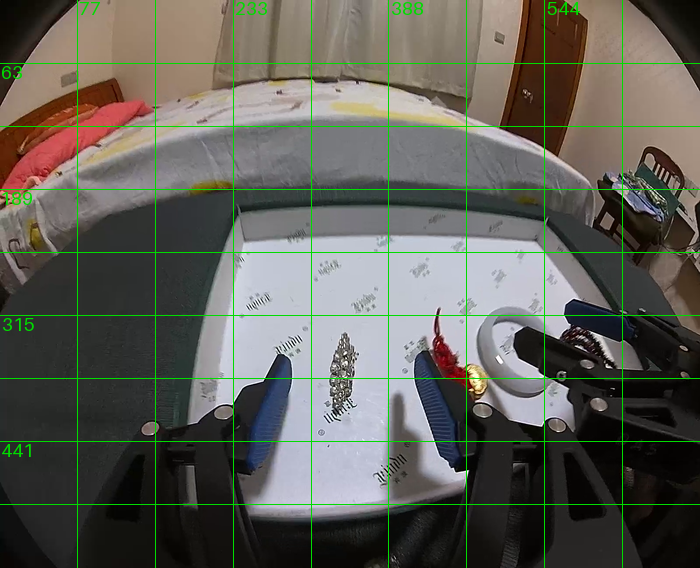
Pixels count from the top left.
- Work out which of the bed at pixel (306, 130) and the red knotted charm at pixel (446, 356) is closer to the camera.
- the red knotted charm
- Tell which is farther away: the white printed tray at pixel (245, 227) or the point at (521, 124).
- the point at (521, 124)
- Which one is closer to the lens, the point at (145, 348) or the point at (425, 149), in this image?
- the point at (145, 348)
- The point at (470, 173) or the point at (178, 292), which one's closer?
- the point at (178, 292)
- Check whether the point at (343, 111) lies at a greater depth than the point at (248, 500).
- yes
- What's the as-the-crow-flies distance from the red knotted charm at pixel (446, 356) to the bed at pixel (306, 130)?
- 347 mm
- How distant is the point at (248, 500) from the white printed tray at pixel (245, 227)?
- 198 mm
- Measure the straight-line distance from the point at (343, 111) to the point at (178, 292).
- 366 mm
